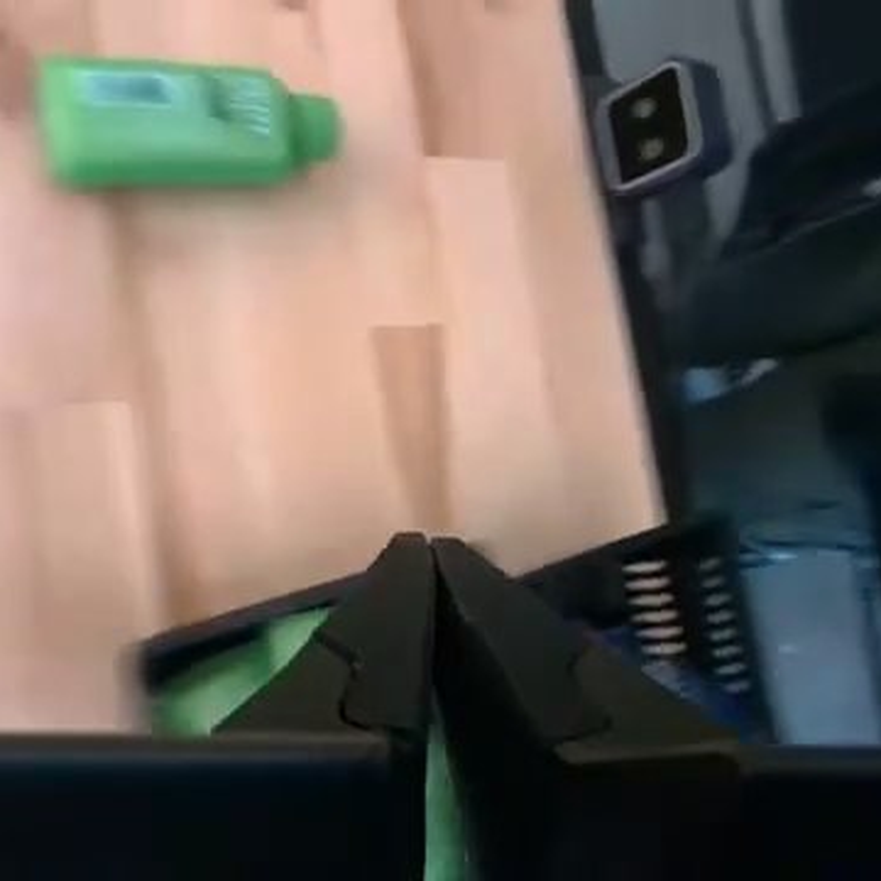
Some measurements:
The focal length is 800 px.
Width-wise, the green bottle at 155,123 comes in at 3.9 centimeters.
The overall length of the green bottle at 155,123 works out to 10.5 centimeters.
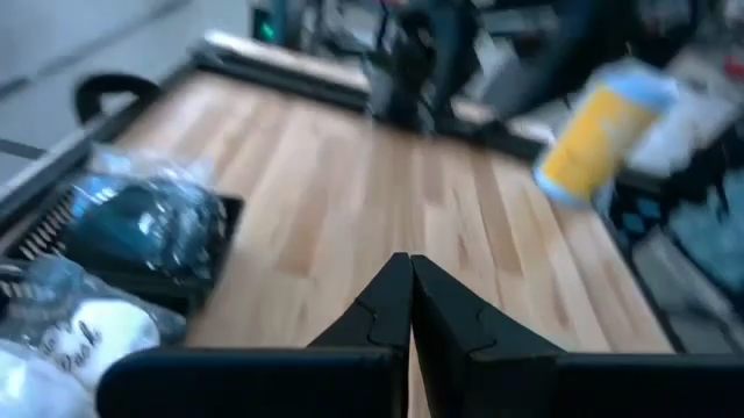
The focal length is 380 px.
Width-wise, the yellow canister at 631,98 comes in at 10.2 centimeters.
